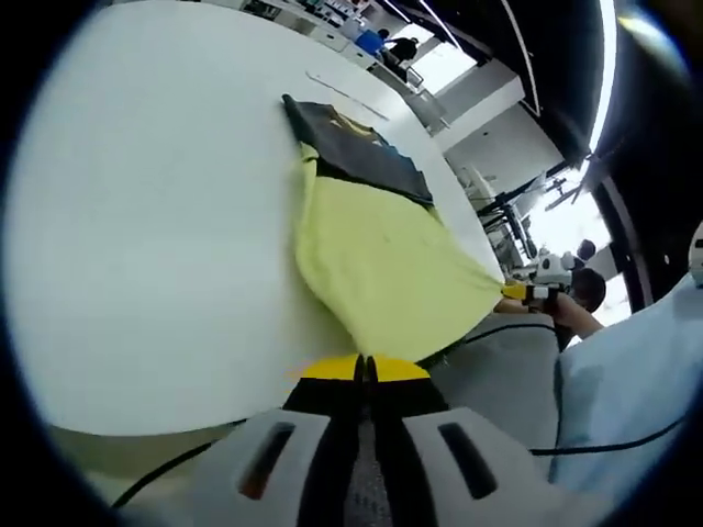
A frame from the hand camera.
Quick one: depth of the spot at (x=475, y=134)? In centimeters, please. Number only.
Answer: 414.3
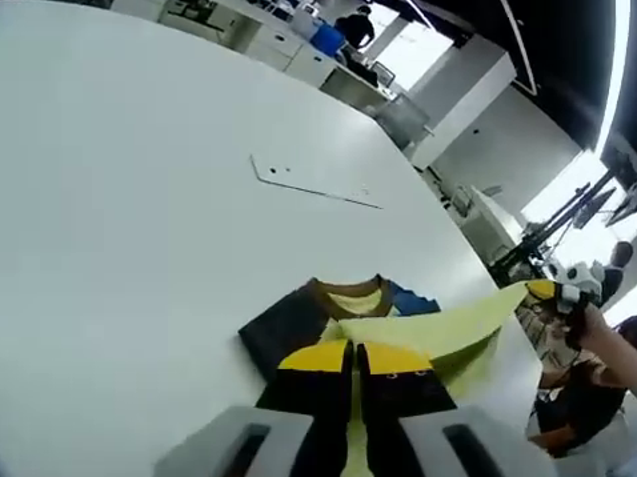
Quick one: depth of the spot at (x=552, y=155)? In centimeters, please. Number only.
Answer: 329.4
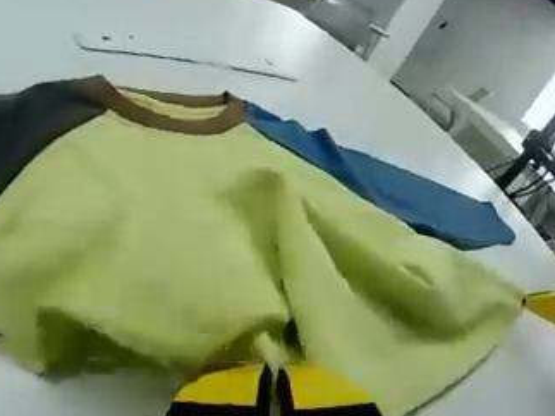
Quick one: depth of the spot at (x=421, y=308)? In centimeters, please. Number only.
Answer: 20.3
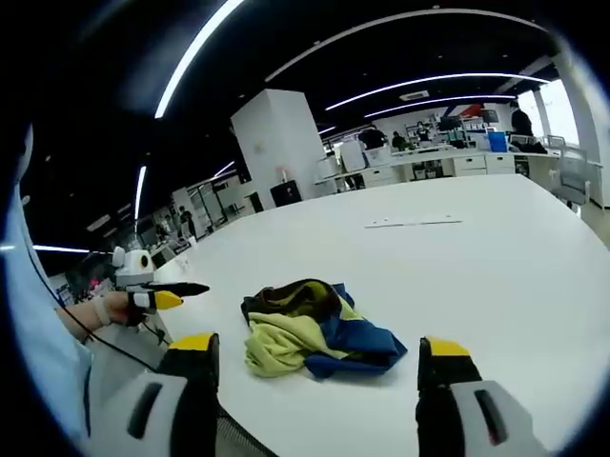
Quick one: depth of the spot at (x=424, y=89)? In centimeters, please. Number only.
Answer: 335.9
